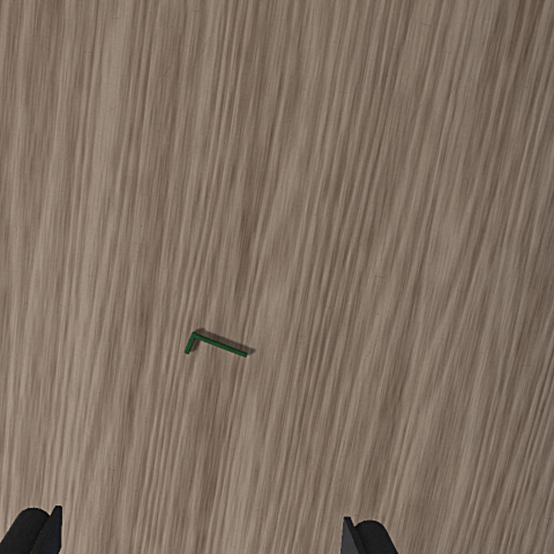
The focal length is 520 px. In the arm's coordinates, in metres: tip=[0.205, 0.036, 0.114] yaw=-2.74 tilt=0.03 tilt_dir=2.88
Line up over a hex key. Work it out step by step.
Hex key: at (212, 343)
Going straight down, the gripper lands at: (205, 345)
Error right in the picture ≈ 0.006 m
Error up in the picture ≈ 0.003 m
Picture right, in the arm's axes = (cos(yaw), sin(yaw)) = (cos(-2.74), sin(-2.74)) = (-0.920, -0.391)
Picture up, in the arm's axes = (-sin(yaw), cos(yaw)) = (0.391, -0.920)
Move = error right · picture right + error up · picture up = 0.006 · (-0.920, -0.391) + 0.003 · (0.391, -0.920) = (-0.004, -0.005) m
New position = tip + move = (0.205, 0.036) + (-0.004, -0.005) = (0.201, 0.031) m
Length of the move = √((-0.004)² + (-0.005)²) = 0.006 m
Lined up before the move (within 0.02 m)? 0.006 < 0.02, so yes
